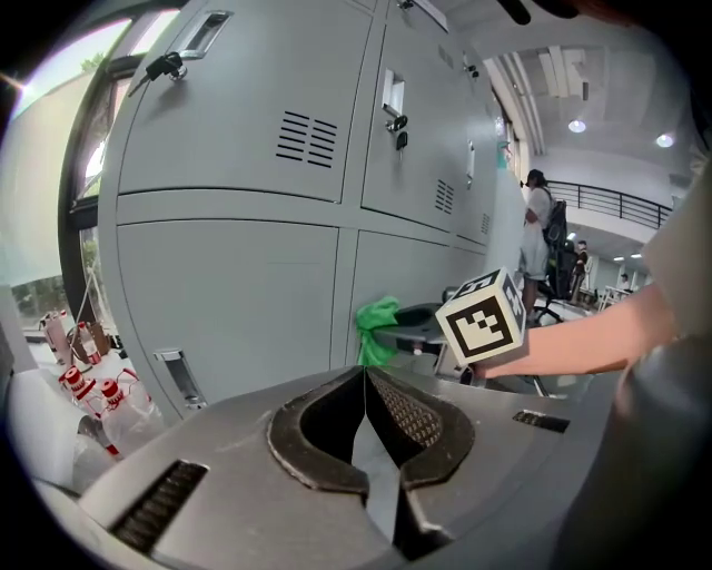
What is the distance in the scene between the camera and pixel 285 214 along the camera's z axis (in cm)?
16.8

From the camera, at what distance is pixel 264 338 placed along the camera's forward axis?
0.192 meters

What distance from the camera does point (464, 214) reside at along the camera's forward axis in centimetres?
38.2

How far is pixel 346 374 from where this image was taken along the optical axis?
0.312ft

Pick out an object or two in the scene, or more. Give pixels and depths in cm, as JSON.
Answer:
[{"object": "cloth", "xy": [377, 312], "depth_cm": 25.1}]

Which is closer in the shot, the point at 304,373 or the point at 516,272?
the point at 304,373

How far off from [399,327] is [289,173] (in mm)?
238

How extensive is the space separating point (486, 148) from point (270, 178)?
66.6 centimetres

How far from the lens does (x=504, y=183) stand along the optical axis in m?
0.475

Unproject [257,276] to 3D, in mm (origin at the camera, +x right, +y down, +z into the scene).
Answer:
(-113, -9, 170)

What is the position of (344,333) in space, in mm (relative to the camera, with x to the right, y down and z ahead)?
(-25, 79, 264)

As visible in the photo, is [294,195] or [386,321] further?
[386,321]

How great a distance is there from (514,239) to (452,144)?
2.111 ft

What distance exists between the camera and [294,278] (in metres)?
0.195

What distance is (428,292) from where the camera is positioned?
37.4 centimetres

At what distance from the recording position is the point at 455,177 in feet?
1.058

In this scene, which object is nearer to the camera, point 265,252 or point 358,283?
point 265,252

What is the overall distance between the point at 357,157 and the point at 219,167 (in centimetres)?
16.3
